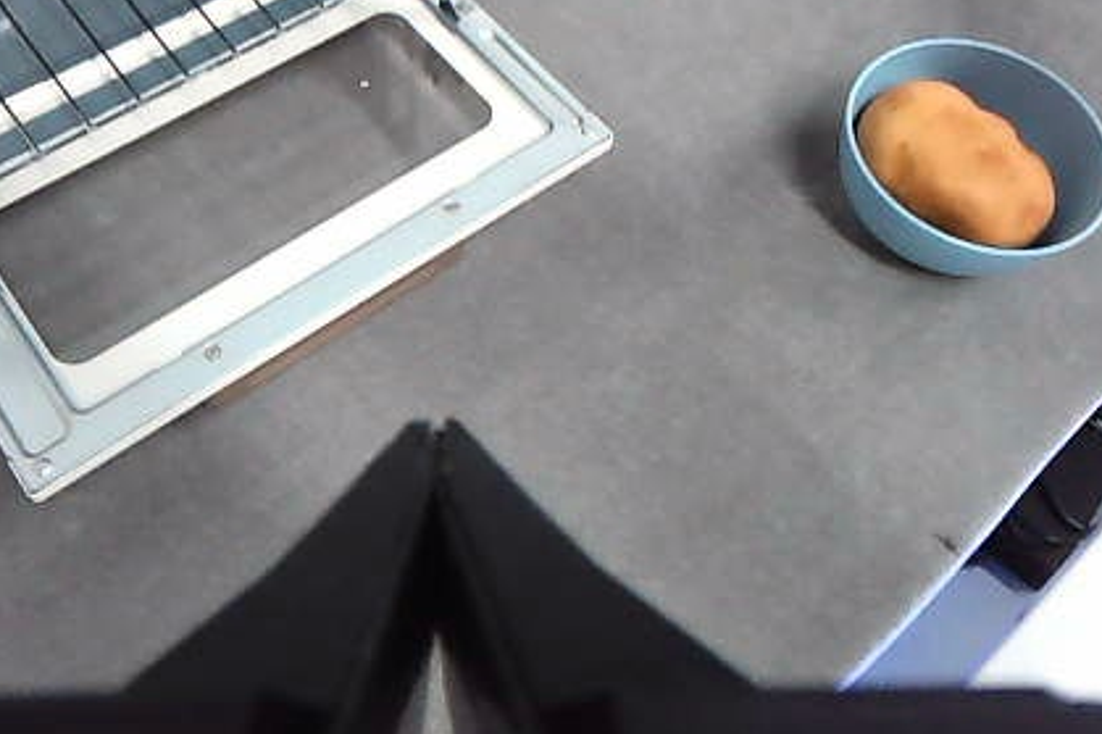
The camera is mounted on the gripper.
longest dimension the potato near 958,167
Options: 0.349 m | 0.092 m | 0.179 m
0.092 m
what is distance between the potato near 958,167 and the blue bowl near 1011,85
Options: 0.068 m | 0.109 m
0.068 m
